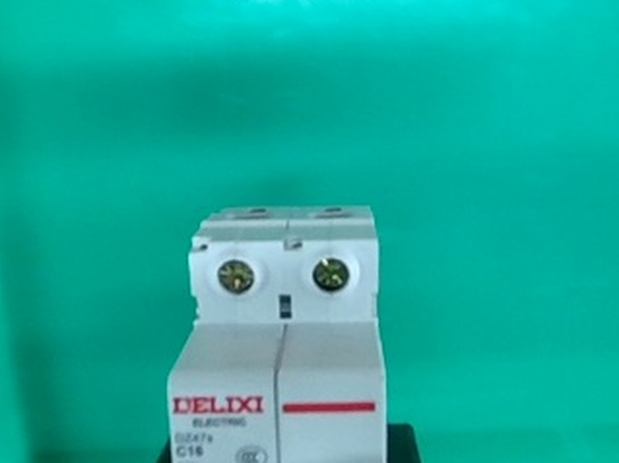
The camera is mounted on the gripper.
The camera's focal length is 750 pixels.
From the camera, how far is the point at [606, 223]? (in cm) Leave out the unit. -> 27.0
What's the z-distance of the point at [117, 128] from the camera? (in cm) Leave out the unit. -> 26.4
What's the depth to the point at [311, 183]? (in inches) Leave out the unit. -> 10.5
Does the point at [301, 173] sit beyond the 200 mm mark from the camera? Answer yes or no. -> yes
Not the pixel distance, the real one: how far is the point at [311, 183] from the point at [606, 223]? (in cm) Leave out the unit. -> 10.9
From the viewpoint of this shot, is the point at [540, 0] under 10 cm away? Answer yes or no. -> no
